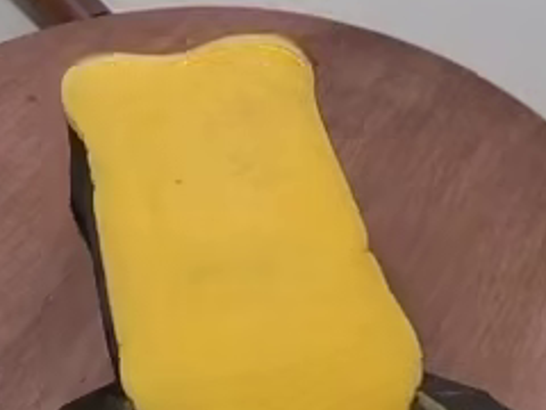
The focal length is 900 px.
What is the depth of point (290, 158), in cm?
11.1
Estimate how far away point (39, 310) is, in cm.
13.4
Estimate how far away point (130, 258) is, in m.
0.10
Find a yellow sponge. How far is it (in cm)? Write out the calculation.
Location: (265, 338)
Edge pixels: (107, 291), (365, 235)
Apparent size = sqrt((365 - 107)^2 + (291 - 235)^2) = 264 px
Actual size: about 3.0 cm
Distance = focal length * actual size / apparent size = 900 * 3.0 / 264 = 10.2 cm
